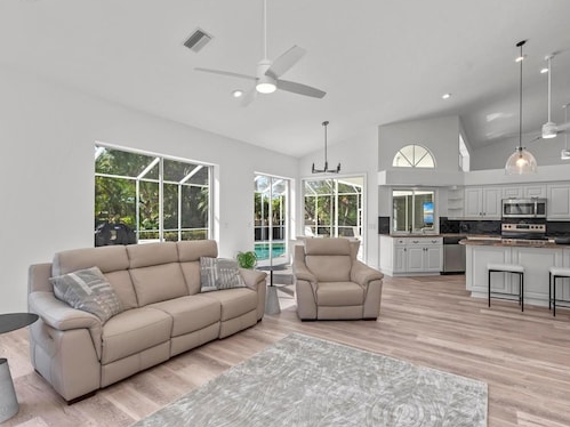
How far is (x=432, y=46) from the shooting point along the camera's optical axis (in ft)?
13.6

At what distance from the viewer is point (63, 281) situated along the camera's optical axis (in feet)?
8.21

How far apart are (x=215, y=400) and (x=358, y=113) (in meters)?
5.68

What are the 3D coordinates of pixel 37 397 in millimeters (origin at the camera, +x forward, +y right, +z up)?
(2193, -1820, -1353)

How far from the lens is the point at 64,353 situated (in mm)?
2066

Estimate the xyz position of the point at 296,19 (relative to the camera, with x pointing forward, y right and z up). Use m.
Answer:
(3.25, 0.11, 2.01)

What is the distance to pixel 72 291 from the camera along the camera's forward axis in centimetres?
246

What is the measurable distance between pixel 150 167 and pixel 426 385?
4813mm

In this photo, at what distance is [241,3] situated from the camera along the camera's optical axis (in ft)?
9.62

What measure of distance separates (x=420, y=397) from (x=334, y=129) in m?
5.78

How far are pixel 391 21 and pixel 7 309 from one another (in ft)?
18.0

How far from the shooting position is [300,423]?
1980 mm

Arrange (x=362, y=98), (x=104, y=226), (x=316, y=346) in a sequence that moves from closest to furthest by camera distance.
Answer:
(x=316, y=346) → (x=104, y=226) → (x=362, y=98)

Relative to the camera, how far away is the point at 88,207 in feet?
13.6

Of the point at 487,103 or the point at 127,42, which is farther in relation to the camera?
the point at 487,103

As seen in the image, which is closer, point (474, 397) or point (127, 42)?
point (474, 397)

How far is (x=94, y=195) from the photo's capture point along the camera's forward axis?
13.9 ft

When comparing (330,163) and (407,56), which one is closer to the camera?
(407,56)

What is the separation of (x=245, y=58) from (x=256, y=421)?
365 centimetres

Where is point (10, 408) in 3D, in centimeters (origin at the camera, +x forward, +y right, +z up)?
(198, -182, -129)

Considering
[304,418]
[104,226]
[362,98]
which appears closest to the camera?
[304,418]

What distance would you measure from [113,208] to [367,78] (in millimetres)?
4349

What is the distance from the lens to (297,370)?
264cm
